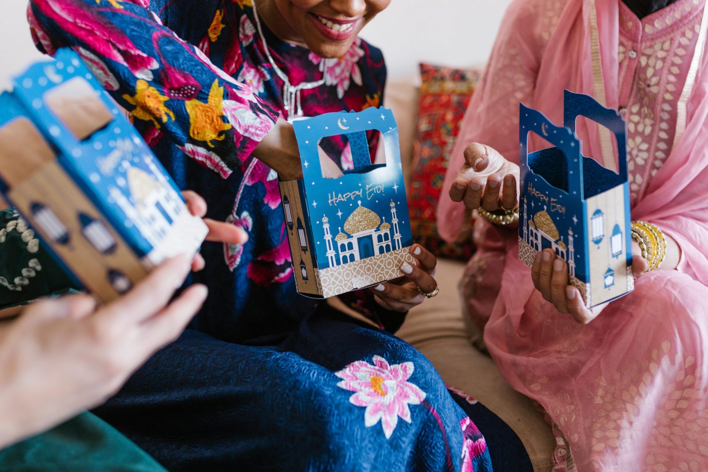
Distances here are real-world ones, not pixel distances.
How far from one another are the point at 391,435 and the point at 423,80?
1154 mm

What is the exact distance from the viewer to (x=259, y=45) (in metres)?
0.88

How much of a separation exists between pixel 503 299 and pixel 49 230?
2.45ft

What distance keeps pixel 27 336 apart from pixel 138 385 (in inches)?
13.3

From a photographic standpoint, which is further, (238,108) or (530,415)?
(530,415)

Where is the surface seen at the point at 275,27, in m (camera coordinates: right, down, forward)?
(-0.13, -0.35, 0.89)

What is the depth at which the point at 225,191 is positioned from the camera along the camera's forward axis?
883mm

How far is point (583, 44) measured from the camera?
2.87 ft

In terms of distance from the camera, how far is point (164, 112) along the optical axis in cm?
63

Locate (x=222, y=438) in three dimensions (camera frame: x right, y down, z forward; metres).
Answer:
(-0.16, 0.25, 0.65)

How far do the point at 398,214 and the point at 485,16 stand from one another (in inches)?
47.7

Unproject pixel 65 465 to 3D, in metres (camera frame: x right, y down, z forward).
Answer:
(-0.29, 0.23, 0.53)

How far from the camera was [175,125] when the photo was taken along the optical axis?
64 centimetres

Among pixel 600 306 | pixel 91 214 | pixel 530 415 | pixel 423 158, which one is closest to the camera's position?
pixel 91 214

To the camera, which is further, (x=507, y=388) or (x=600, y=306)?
(x=507, y=388)

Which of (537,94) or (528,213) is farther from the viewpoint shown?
(537,94)

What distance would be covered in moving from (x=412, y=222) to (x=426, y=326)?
36 cm

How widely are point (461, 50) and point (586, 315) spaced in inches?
48.7

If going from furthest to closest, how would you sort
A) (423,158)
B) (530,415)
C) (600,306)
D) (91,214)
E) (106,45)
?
1. (423,158)
2. (530,415)
3. (600,306)
4. (106,45)
5. (91,214)

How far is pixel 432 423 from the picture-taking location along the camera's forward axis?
647mm

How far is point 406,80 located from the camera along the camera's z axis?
5.31 ft

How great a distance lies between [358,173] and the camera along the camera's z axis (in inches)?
28.9

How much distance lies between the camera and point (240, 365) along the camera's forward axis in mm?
678
